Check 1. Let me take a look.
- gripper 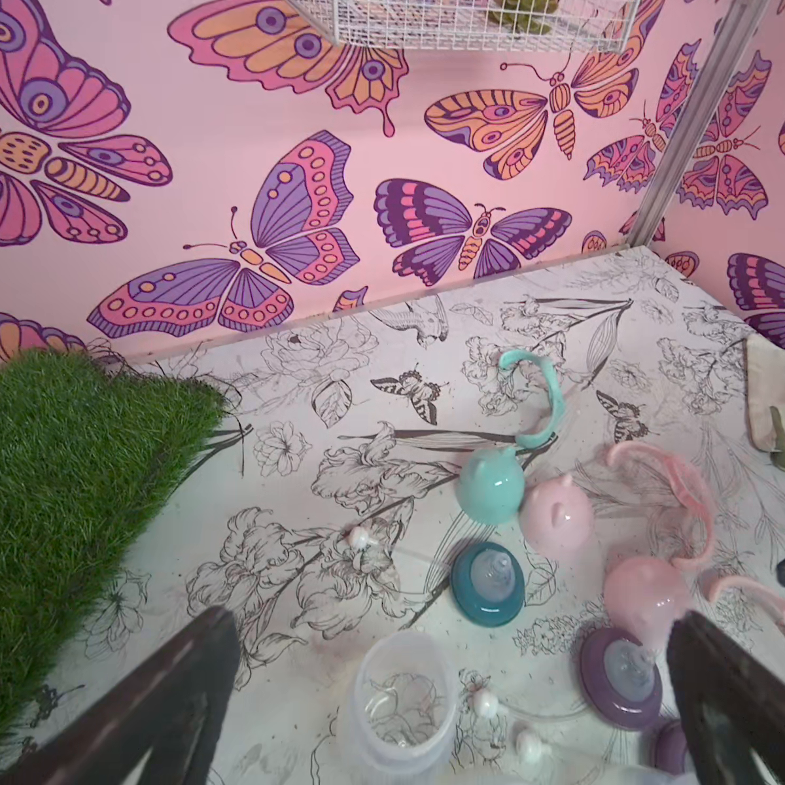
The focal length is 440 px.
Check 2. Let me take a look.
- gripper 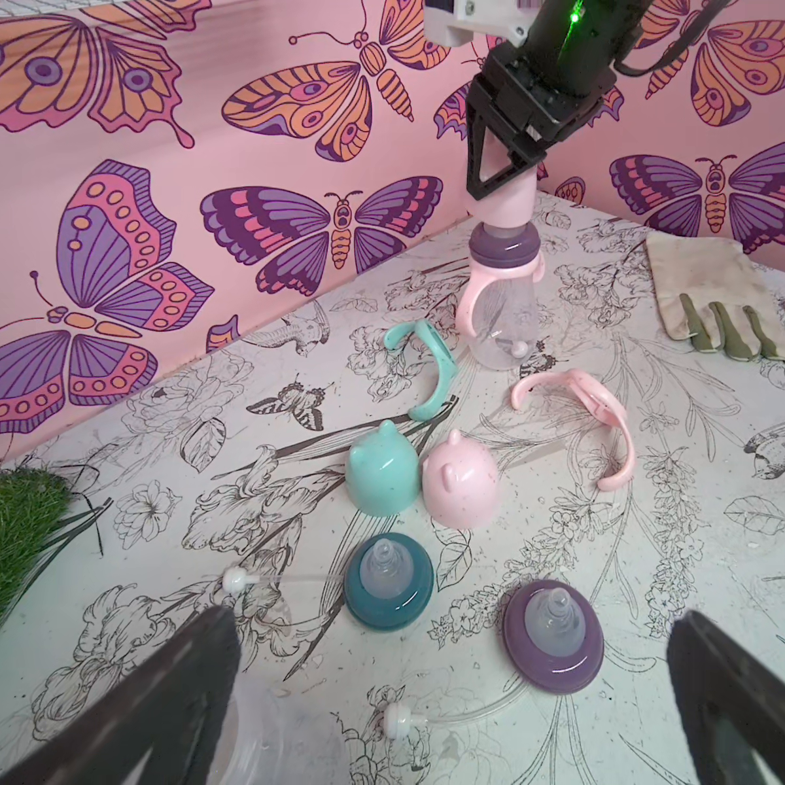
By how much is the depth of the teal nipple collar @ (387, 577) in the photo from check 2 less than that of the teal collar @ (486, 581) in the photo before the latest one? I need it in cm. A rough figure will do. 5 cm
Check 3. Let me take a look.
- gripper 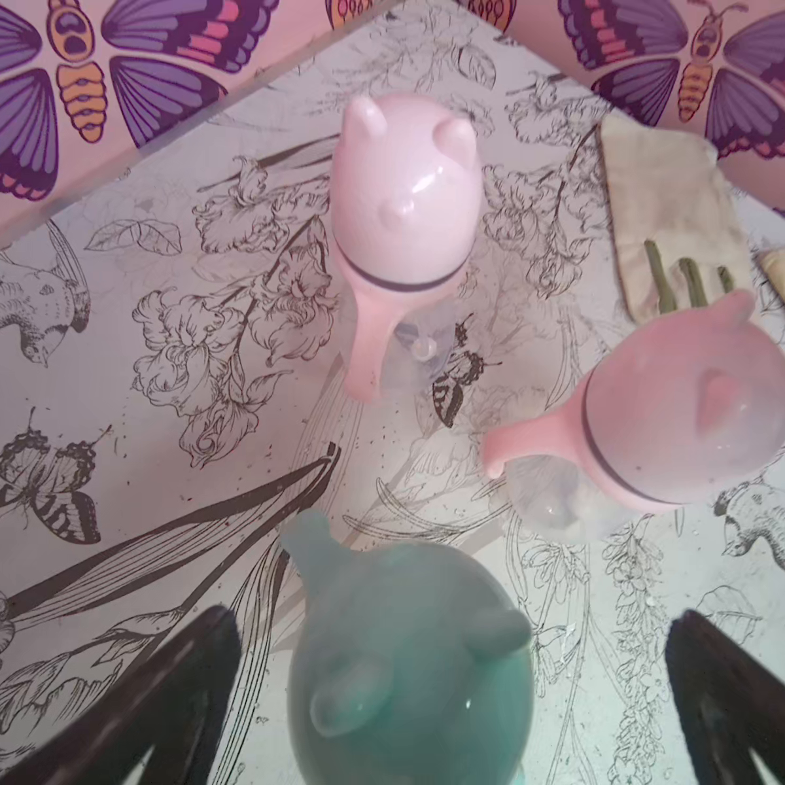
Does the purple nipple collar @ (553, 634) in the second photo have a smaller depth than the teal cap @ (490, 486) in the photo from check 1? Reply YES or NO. YES
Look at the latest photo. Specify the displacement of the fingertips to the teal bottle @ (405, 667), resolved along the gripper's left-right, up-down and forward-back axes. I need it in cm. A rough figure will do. Left: 1 cm, then down: 1 cm, then back: 0 cm
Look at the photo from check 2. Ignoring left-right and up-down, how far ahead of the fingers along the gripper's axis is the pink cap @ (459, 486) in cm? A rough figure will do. 22 cm
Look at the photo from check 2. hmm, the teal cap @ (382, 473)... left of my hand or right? Left
